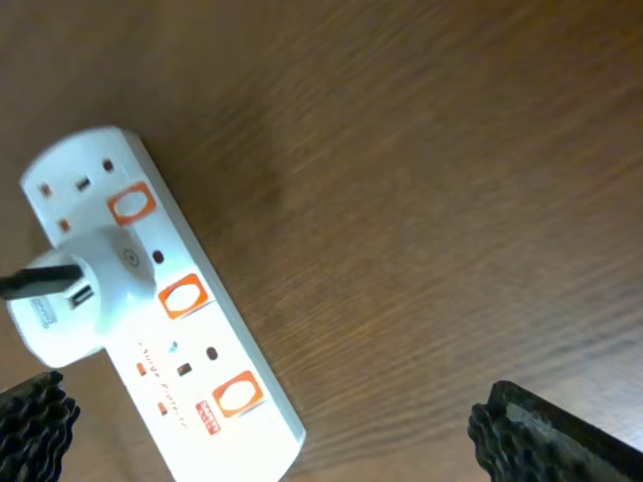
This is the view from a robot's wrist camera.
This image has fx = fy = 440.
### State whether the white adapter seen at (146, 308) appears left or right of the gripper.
Left.

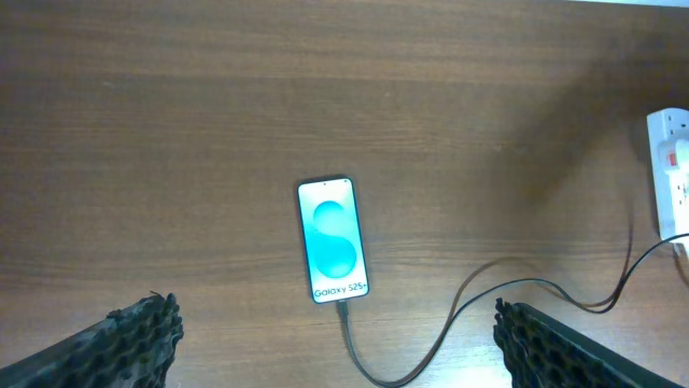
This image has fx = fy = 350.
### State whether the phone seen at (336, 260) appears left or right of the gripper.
Left.

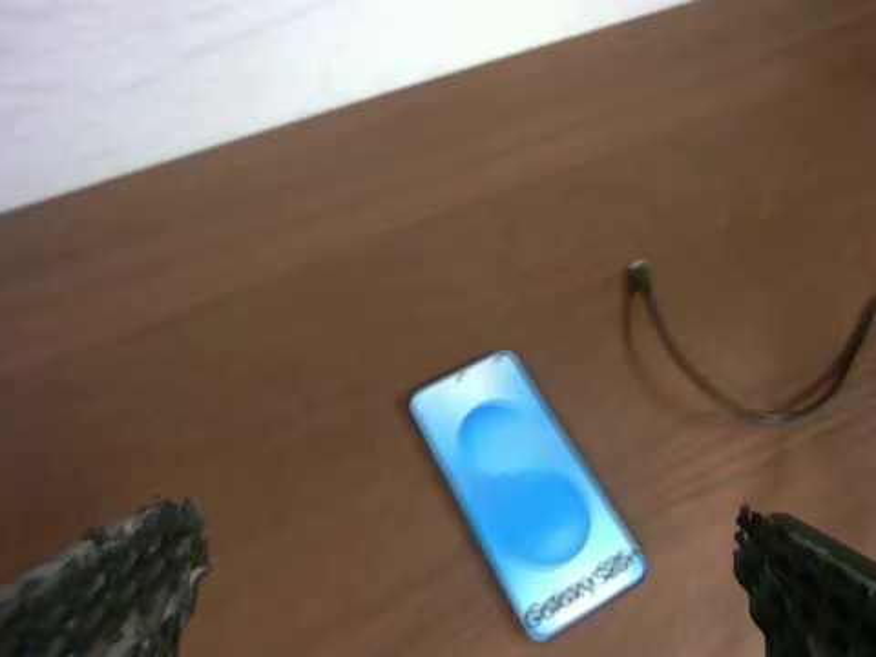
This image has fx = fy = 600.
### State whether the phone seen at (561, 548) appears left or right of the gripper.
Right.

